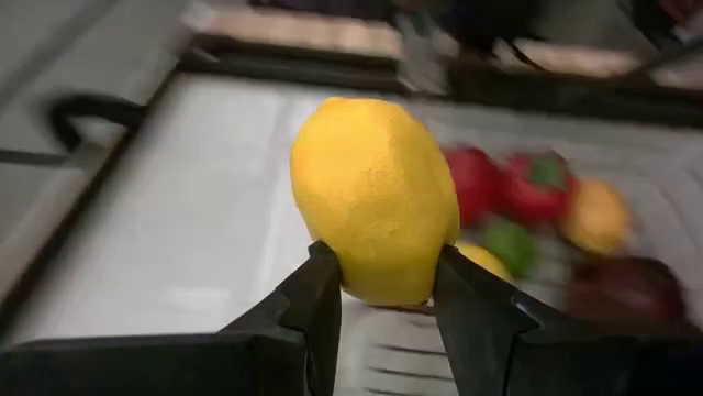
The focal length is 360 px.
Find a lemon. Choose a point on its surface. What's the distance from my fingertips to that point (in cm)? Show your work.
Where the fingertips would meet: at (387, 263), depth ~ 11.0 cm
Lemon: at (375, 194), depth ~ 9.5 cm
Ahead = object depth - fingertip depth = 9.5 - 11.0 = -1.5 cm
Right of the fingertips ~ -0.5 cm
Down from the fingertips ~ -2.1 cm
Distance = sqrt(ahead**2 + right**2 + down**2) = sqrt((-1.5)**2 + (-0.5)**2 + (-2.1)**2) = 2.6 cm
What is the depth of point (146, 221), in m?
0.313
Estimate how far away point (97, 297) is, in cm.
26.8
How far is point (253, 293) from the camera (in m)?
0.283
